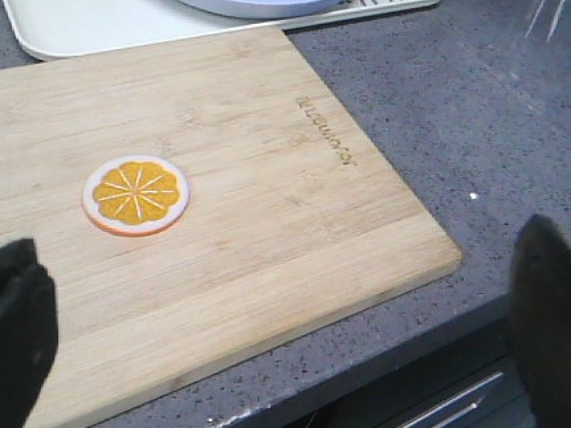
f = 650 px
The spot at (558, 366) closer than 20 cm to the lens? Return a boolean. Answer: True
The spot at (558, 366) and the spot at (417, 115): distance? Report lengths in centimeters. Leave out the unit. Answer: 39.1
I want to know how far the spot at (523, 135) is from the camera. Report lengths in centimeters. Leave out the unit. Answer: 46.3
